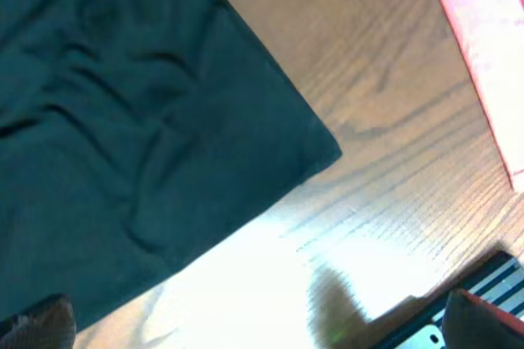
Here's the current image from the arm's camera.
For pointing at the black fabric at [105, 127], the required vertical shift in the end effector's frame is down.
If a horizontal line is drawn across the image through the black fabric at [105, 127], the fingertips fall below it.
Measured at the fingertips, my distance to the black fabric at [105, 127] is 315 mm.
